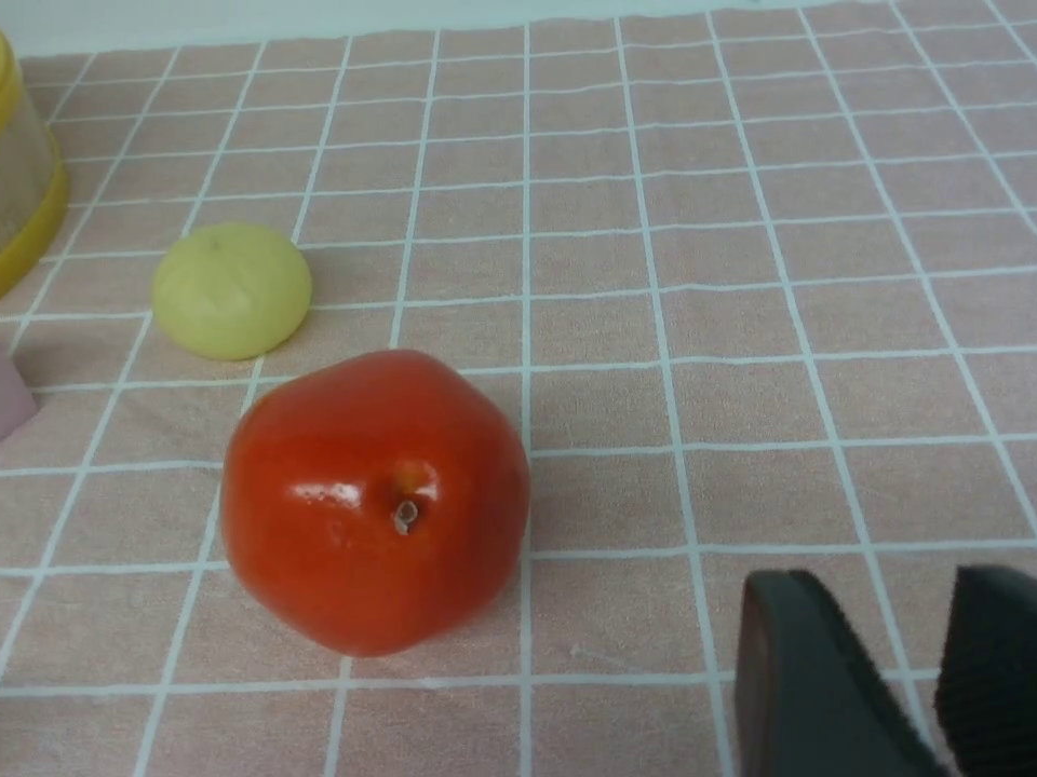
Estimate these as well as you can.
<question>How broad is the large red fruit at column 374, row 503?</question>
<answer>75mm.</answer>
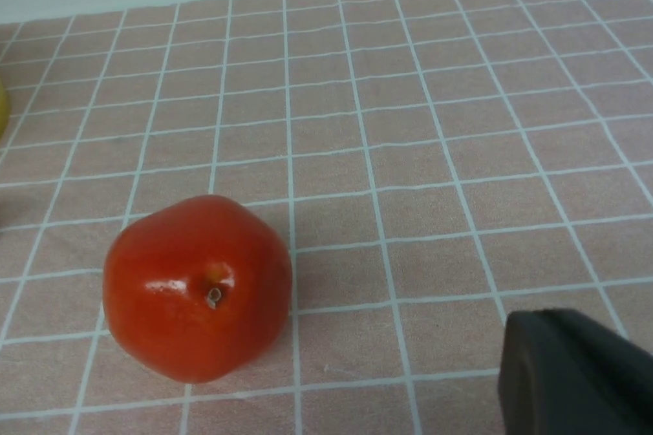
<question>How broad is the red fruit at column 198, row 287?</question>
<answer>77mm.</answer>
